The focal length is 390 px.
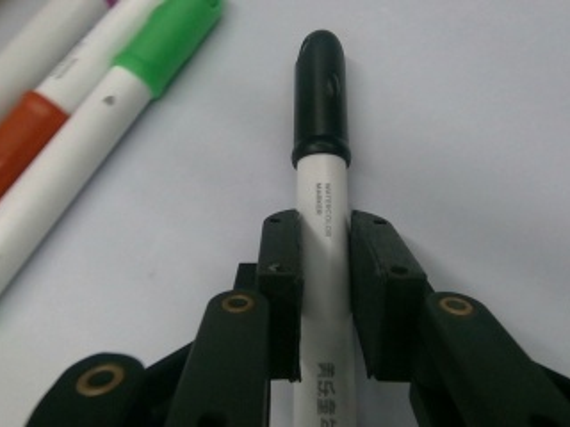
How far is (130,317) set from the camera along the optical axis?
112mm

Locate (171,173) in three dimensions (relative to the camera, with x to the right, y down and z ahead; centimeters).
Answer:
(-3.7, -1.3, 12.6)

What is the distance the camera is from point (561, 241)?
0.372 feet

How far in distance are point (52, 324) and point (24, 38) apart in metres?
0.096

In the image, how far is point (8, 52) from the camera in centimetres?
12.8

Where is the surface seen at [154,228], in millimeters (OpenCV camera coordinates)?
(-41, 5, 120)

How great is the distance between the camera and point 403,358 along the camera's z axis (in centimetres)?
7.3

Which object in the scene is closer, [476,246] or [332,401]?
[332,401]

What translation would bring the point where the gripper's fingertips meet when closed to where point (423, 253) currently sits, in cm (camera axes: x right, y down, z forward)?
(3.2, 0.5, 0.2)

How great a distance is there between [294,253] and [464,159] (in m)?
0.075

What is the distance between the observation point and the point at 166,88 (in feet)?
0.444

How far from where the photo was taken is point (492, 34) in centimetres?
13.6

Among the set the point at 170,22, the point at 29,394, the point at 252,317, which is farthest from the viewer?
the point at 170,22

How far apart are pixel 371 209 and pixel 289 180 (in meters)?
0.027

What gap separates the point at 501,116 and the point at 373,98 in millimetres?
42

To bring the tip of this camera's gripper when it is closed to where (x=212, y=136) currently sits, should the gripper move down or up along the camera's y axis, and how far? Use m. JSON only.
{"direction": "up", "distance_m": 0.032}

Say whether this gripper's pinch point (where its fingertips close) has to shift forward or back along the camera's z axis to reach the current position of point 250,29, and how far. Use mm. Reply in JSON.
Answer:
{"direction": "forward", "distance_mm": 29}

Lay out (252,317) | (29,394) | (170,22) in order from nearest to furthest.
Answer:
(252,317)
(29,394)
(170,22)

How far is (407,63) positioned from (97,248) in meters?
0.120

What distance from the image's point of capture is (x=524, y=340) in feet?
0.348

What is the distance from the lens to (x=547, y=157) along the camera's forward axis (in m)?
0.121

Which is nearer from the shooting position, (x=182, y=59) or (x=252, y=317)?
(x=252, y=317)

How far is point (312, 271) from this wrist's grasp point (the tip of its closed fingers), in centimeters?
2.4

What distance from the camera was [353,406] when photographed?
83 millimetres

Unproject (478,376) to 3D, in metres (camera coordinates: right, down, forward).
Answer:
(0.026, 0.022, 0.051)

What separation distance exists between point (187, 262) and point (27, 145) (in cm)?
6.1
